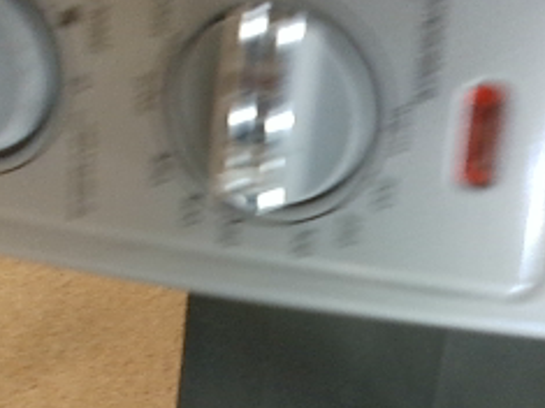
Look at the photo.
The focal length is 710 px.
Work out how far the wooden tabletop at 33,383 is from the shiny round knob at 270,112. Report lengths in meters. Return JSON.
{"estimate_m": 0.303}
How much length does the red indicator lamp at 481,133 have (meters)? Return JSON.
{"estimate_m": 0.018}
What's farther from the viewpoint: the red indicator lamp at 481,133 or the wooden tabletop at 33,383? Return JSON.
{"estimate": "wooden tabletop"}
